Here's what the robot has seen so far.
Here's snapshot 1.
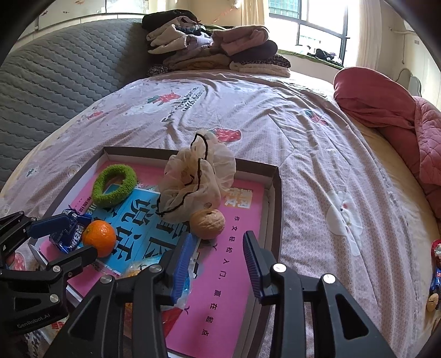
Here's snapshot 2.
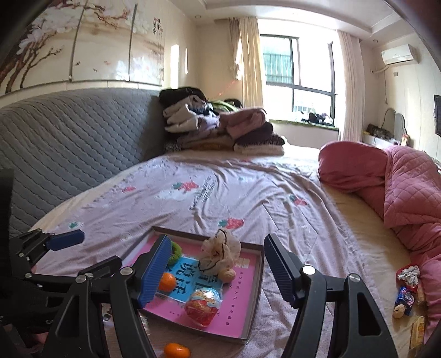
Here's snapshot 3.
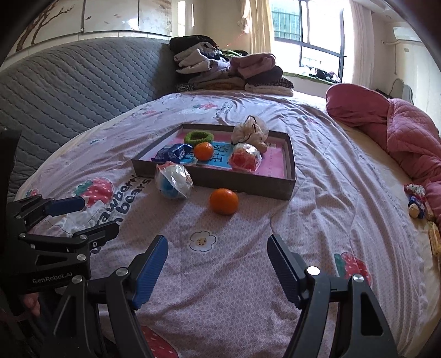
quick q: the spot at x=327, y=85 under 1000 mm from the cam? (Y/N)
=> N
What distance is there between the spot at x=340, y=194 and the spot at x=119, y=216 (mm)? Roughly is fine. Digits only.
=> 374
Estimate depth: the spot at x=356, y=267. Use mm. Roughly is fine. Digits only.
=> 149
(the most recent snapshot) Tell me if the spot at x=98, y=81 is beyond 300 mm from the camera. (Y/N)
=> Y
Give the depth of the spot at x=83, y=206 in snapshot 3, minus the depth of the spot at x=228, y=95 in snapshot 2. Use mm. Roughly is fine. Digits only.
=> -2262
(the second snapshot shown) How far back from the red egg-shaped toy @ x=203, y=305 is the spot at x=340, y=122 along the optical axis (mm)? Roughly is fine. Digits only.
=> 2021
